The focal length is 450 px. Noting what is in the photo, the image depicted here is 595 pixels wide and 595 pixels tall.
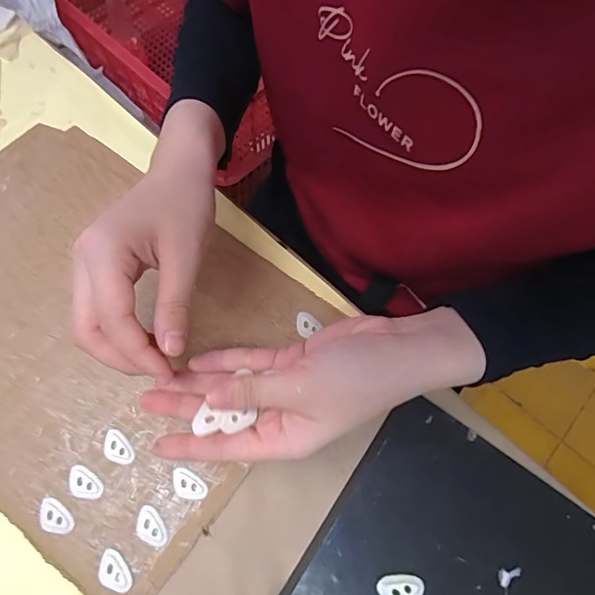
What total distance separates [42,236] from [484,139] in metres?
0.327

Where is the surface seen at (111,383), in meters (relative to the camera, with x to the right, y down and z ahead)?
(-0.132, 0.061, 0.319)

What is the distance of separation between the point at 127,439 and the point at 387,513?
0.578ft

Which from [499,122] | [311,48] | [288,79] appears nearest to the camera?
[499,122]

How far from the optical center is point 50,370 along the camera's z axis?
1.051 ft

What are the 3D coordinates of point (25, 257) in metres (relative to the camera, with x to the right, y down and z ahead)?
(-0.212, -0.031, 0.349)

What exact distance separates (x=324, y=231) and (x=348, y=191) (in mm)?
71

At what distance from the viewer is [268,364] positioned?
27.0cm

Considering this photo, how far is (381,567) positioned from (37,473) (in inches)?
8.88

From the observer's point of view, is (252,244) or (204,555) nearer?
(204,555)

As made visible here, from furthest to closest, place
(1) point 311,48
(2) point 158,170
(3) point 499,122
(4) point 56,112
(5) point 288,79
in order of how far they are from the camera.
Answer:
1. (4) point 56,112
2. (5) point 288,79
3. (1) point 311,48
4. (2) point 158,170
5. (3) point 499,122

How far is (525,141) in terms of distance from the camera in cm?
22.6

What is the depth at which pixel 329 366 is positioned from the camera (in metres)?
0.237

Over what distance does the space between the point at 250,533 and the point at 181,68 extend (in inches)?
13.41

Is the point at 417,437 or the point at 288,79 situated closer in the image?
the point at 417,437

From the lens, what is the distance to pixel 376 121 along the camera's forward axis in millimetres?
296

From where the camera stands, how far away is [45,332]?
0.330 meters

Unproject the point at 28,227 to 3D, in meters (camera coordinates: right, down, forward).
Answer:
(-0.215, -0.056, 0.357)

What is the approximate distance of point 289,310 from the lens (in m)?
0.347

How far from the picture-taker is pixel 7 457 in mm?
298

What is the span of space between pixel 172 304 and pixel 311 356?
3.14 inches

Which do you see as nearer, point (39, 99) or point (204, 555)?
point (204, 555)

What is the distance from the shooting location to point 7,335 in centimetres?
32.5
